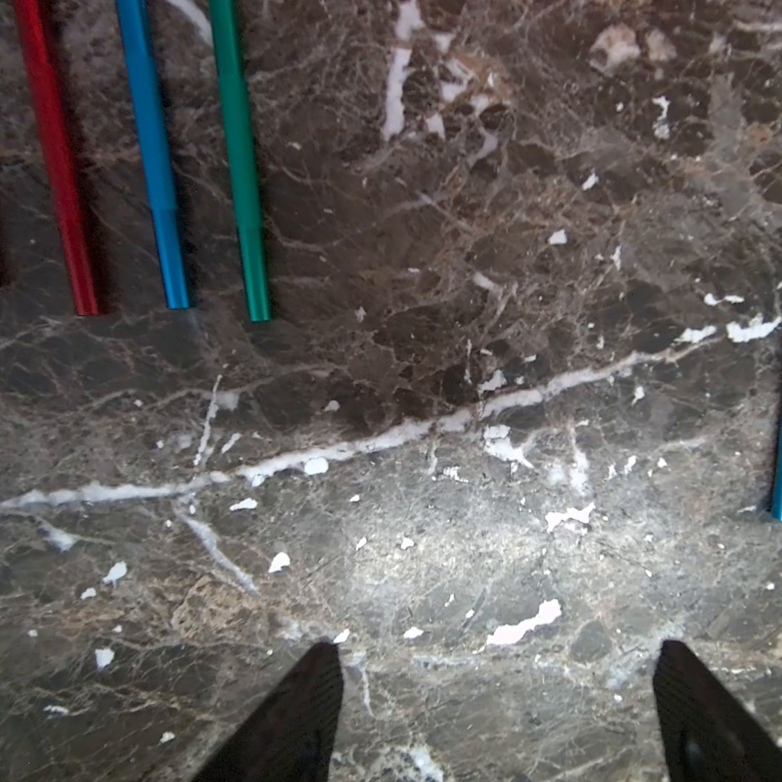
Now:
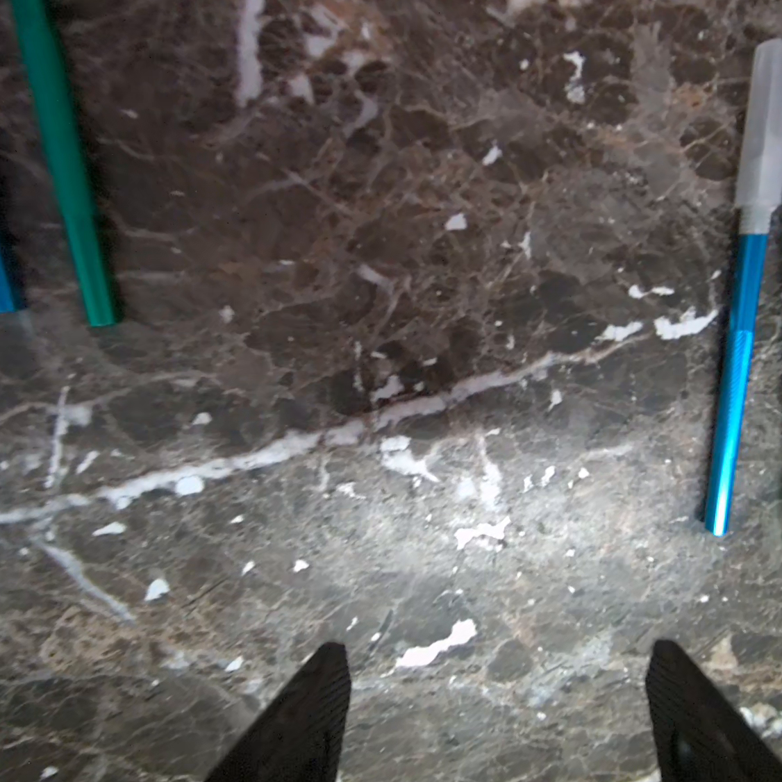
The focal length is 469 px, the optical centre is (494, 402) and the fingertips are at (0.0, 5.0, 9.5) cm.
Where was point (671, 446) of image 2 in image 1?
[741, 439]
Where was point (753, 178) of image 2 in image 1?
out of view
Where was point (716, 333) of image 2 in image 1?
[781, 337]
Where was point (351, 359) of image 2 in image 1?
[463, 355]
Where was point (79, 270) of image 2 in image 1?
[246, 273]
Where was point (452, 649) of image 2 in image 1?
[538, 628]
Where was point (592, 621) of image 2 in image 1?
[666, 605]
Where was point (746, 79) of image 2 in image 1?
out of view
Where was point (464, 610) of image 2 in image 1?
[551, 591]
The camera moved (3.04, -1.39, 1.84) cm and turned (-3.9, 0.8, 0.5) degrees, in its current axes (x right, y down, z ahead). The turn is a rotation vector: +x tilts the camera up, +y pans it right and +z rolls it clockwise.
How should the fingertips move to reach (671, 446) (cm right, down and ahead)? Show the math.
Same point in image 1: (741, 439)
Lens distortion: small
Corrected for the turn = (741, 439) rotated by (3.9, -0.8, -0.5) degrees = (732, 405)
Parallax in x = 732 - 671 = 61 px
Pixels from centre = 732 - 494 = 238 px
Depth = (focal length · move right - pixels from centre · move ahead) / parallax = (469 · 3.04 - 238 · 1.84) / 61 = (1425.76 - 437.92) / 61 = 987.84 / 61 = 16.2 cm
Right of the camera = (x - centre x) · depth / focal length = (671 - 494) · 16.2 / 469 = 6.1 cm
Down from the camera = (y - centre y) · depth / focal length = (446 - 402) · 16.2 / 469 = 1.5 cm
From the fingertips = (right, down, depth) - fingertips = (6.1, 1.5, 16.2) - (0.0, 5.0, 9.5) = (6.1, -3.5, 6.7) cm
Between the fingers? no
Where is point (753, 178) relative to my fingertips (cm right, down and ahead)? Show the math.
Same point in image 1: out of view, so can't triangulate
Estimated depth ≈ 13.8 cm
Right of the camera ≈ 7.7 cm
Down from the camera ≈ -6.2 cm
From the fingertips = (right, down, depth) - fingertips = (7.7, -6.2, 13.8) - (0.0, 5.0, 9.5) = (7.7, -11.2, 4.3) cm
Between the fingers? no
